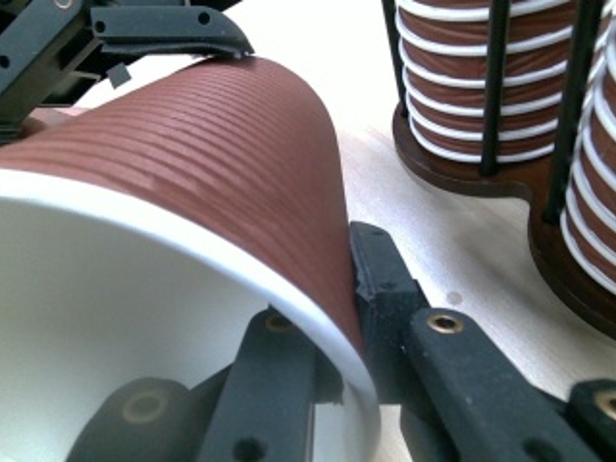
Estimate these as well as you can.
Q1. the depth at point (503, 87) in cm?
A1. 16.7 cm

Q2. How far is point (360, 87) from me, looking through this camera in cm?
A2. 29.1 cm

Q3. Point (441, 295) nearer to the lens than point (343, 153)?
A3. Yes

Q4. Is it the case that point (432, 79) is closer to the camera than point (464, 199)?
A4. Yes

